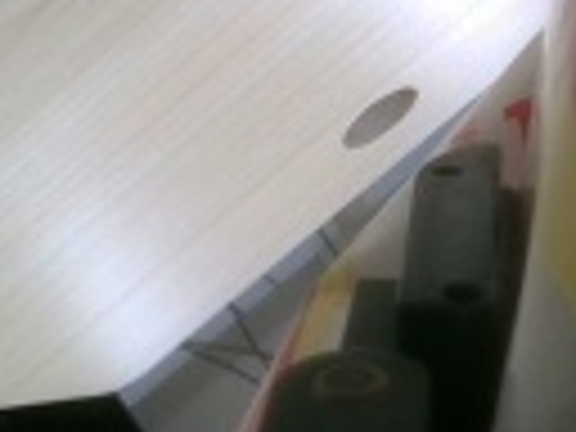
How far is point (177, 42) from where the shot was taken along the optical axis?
377 mm

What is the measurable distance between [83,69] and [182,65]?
0.045 metres

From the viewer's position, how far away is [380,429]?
7.1cm

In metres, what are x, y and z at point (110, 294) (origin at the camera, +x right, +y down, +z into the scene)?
(-0.092, 0.042, 0.560)

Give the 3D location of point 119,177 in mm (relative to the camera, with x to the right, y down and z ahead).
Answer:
(-70, -17, 446)

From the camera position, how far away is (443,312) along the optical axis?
8.5 cm

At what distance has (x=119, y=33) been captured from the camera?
0.351m

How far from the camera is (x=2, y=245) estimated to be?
0.440 m

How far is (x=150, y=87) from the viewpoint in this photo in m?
0.395

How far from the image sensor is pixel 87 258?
19.85 inches

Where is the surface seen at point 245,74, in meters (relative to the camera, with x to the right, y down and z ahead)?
(-0.016, -0.061, 0.428)

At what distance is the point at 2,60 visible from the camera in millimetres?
328

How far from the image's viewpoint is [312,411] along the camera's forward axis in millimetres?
73
